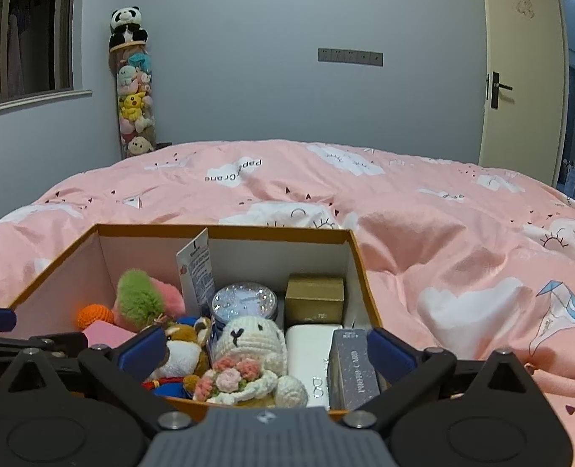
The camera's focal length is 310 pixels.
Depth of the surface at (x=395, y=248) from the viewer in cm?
43.6 cm
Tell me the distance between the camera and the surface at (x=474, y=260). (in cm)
34.8 cm
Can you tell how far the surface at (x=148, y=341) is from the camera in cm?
10.2 cm
